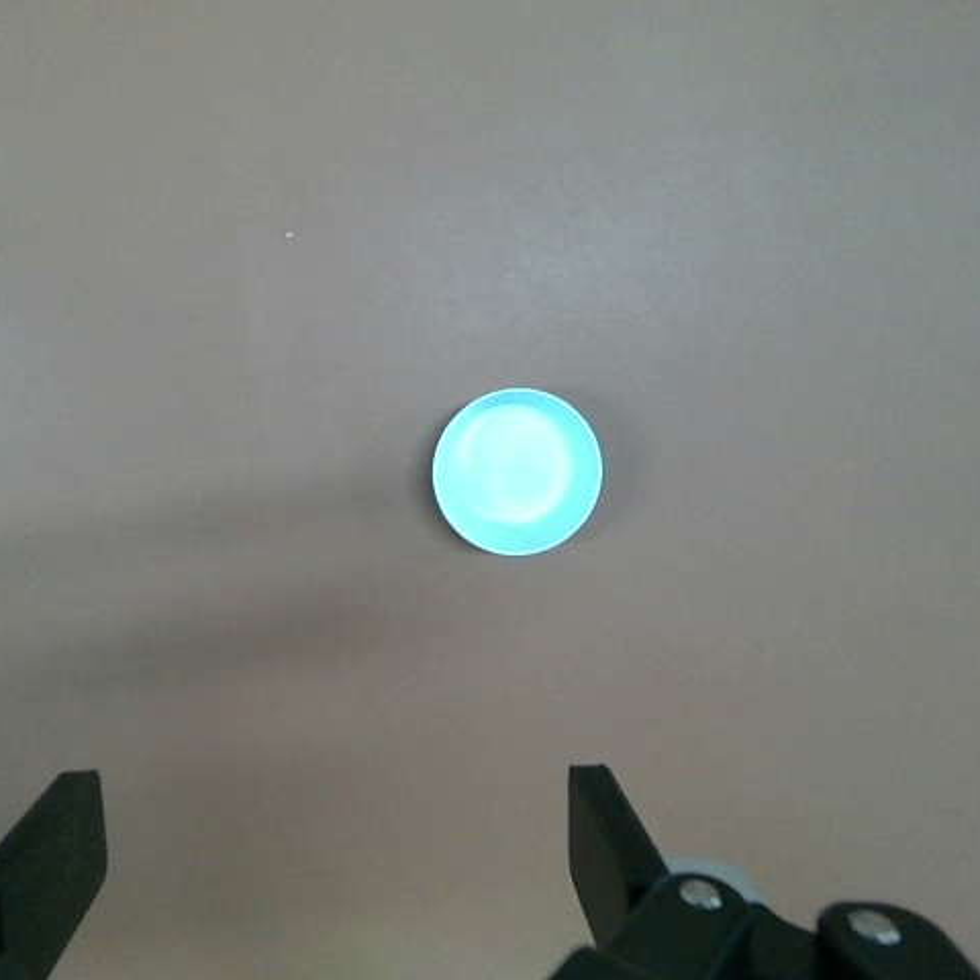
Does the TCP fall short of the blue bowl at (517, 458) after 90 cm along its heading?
No.

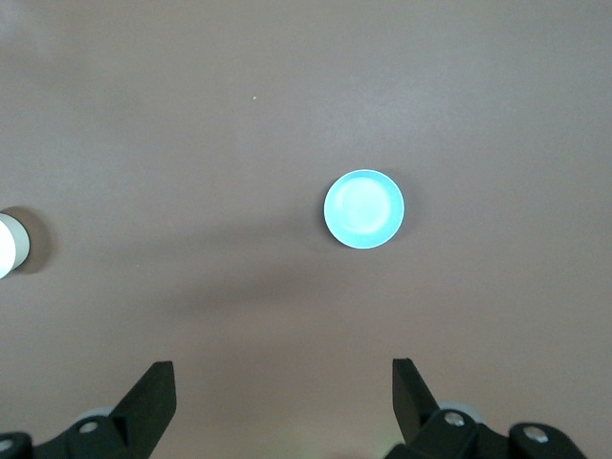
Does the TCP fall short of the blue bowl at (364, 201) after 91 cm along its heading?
No.

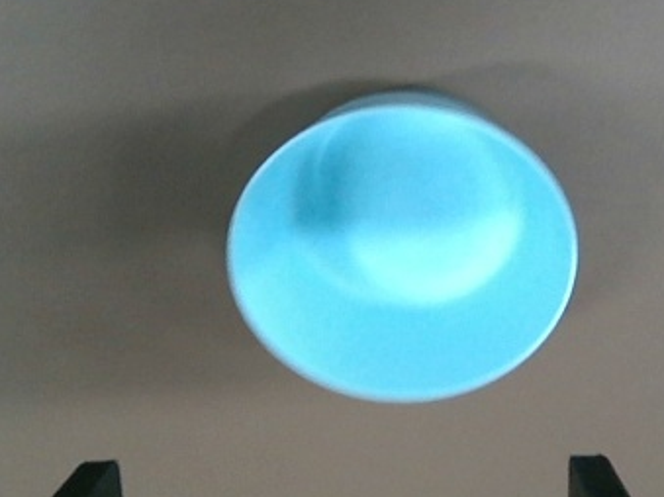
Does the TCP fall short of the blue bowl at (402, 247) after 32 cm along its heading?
No.

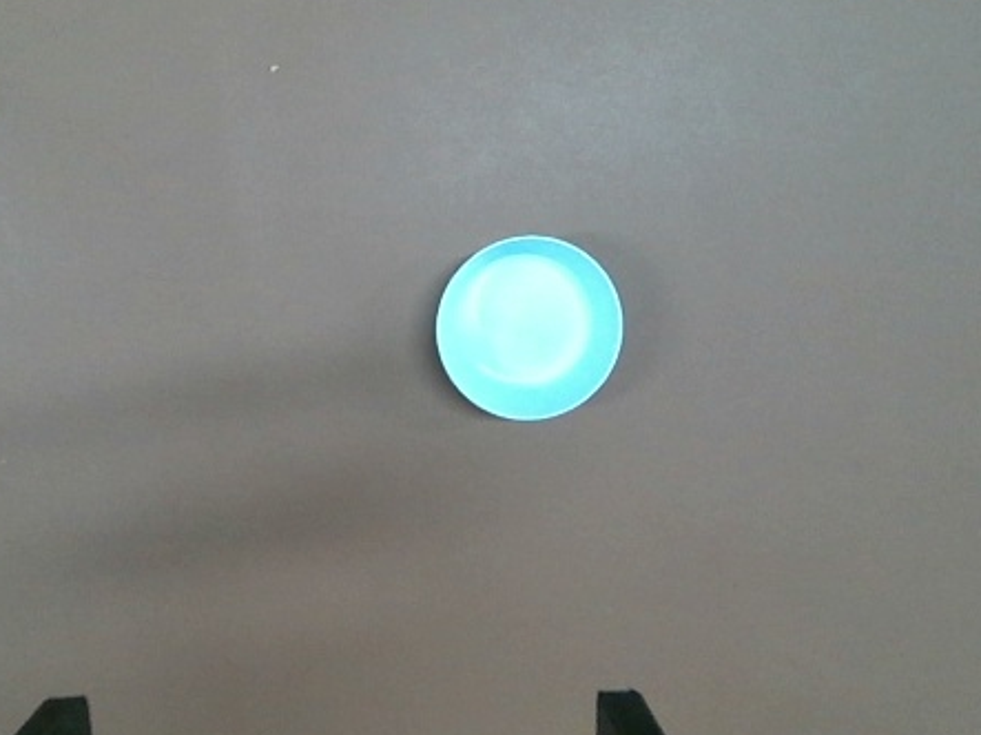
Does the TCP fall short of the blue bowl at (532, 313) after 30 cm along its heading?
Yes.

